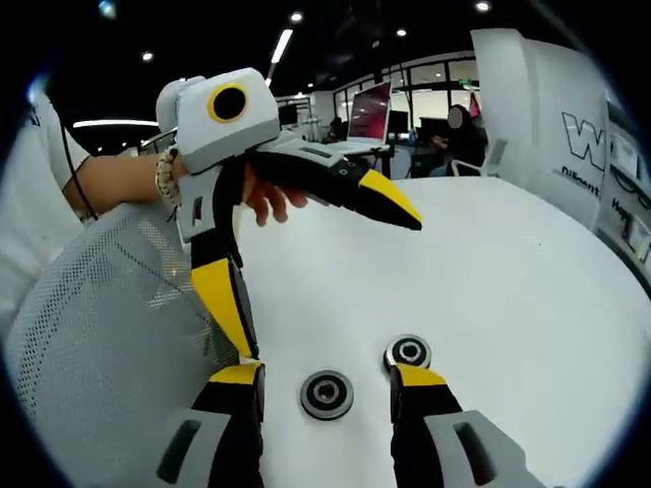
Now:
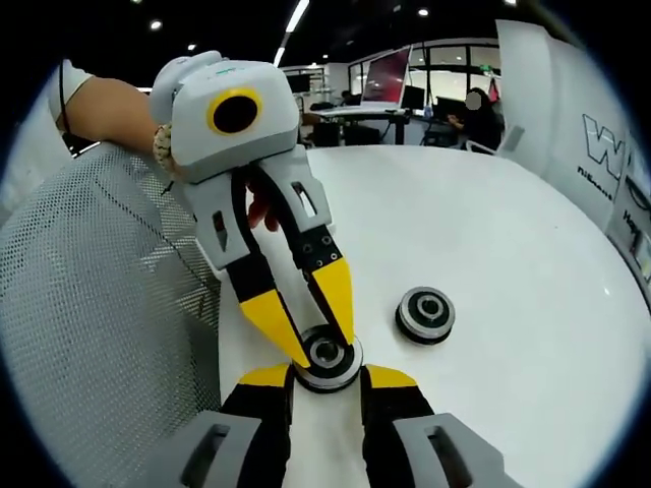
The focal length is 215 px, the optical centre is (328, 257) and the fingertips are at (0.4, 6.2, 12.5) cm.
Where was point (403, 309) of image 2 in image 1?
[388, 354]
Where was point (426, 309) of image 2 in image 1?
[407, 353]
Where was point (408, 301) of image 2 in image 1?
[392, 347]
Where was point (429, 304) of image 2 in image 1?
[409, 349]
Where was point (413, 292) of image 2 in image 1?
[397, 339]
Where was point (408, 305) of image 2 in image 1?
[392, 351]
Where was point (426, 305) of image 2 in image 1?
[407, 350]
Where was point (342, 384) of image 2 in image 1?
[339, 414]
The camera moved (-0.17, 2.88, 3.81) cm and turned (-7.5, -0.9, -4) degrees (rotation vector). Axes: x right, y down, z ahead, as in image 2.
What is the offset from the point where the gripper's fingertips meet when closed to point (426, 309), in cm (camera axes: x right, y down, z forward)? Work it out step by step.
Match in image 1: (407, 353)
Lens distortion: noticeable, but triangulation still works here
Without the rotation = (407, 353) rotated by (7.5, 0.9, 4) degrees = (401, 326)
Shift in x = 401 - 426 = -25 px
Pixels from centre = 401 - 328 = 73 px
Depth = (focal length × move right - pixels from centre × move ahead) / shift = (215 × (-0.17) - 73 × 3.81) / (-25) = (-36.55 - 278.13) / (-25) = -314.68 / (-25) = 12.6 cm
Right of the camera ≈ 6.4 cm
Down from the camera ≈ 3.3 cm
Offset = (right, down, depth) - fingertips = (6.4, 3.3, 12.6) - (0.4, 6.2, 12.5) = (6.0, -2.9, 0.1) cm
Between the fingers? no
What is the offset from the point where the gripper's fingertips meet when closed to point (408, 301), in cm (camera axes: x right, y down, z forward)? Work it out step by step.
Match in image 1: (392, 347)
Lens distortion: too large to triangulate
Depth by eye ≈ 13.8 cm
Right of the camera ≈ 5.5 cm
Down from the camera ≈ 3.0 cm
Offset = (right, down, depth) - fingertips = (5.5, 3.0, 13.8) - (0.4, 6.2, 12.5) = (5.1, -3.2, 1.3) cm
Between the fingers? no
